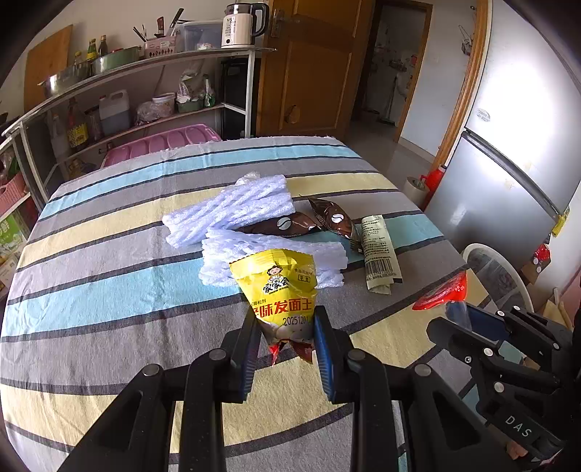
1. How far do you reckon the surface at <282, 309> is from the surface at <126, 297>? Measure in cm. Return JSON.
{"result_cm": 13.6}
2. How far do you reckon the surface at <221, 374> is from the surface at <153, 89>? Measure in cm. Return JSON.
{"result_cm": 138.4}
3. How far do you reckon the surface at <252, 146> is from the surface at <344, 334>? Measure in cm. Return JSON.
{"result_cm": 33.8}
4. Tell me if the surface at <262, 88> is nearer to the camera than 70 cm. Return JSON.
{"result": false}
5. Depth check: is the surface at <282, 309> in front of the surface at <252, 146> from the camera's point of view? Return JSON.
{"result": true}
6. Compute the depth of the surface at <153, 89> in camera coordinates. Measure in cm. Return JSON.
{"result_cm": 79.7}
